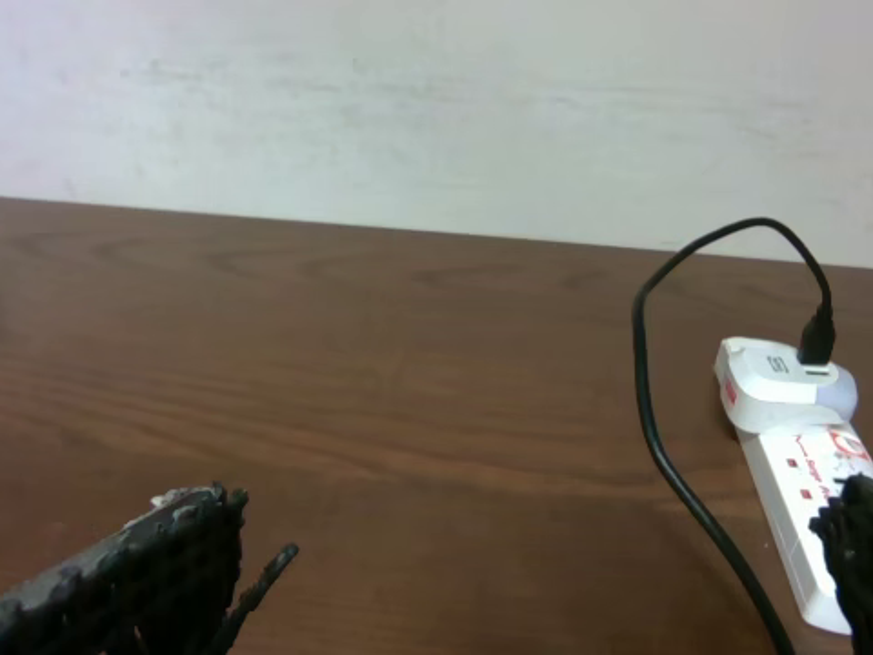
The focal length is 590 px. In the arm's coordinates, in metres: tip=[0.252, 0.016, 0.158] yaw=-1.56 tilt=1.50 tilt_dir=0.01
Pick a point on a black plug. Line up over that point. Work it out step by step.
Black plug: at (815, 346)
Spot straight below the gripper: below the image
Offset right in the image ≈ 0.168 m
Offset up in the image ≈ 0.224 m
Image right, in the arm's axes = (cos(yaw), sin(yaw)) = (cos(-1.56), sin(-1.56)) = (0.011, -1.000)
Image up, in the arm's axes = (-sin(yaw), cos(yaw)) = (1.000, 0.011)
Move = offset right × image right + offset up × image up = 0.168 × (0.011, -1.000) + 0.224 × (1.000, 0.011) = (0.226, -0.166) m
Goal = tip + move = (0.252, 0.016) + (0.226, -0.166) = (0.478, -0.150) m
Distance to move = √(0.226² + (-0.166)²) = 0.280 m
Lined up before the move (within 0.02 m)? 0.280 ≥ 0.02, so no
